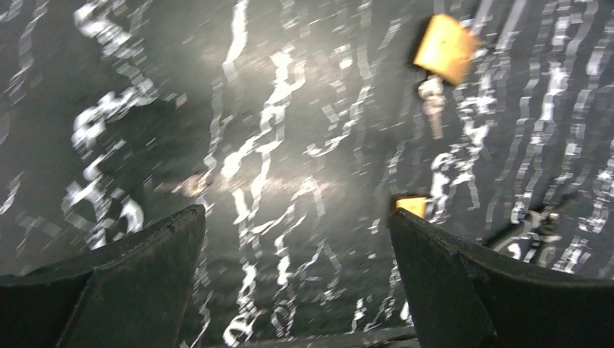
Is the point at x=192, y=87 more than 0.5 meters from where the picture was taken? nope
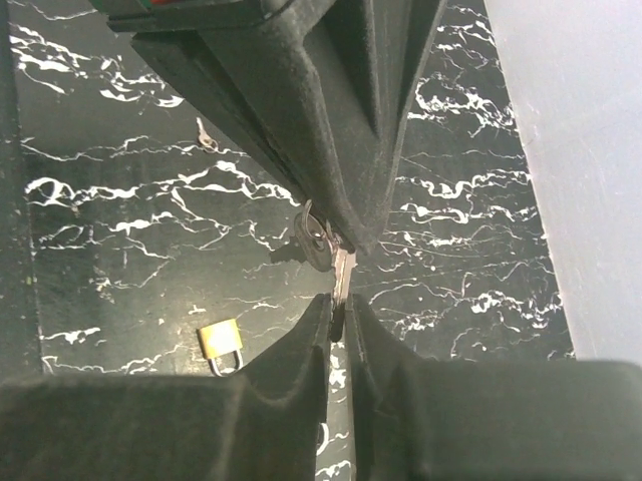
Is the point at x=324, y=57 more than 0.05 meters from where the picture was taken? yep
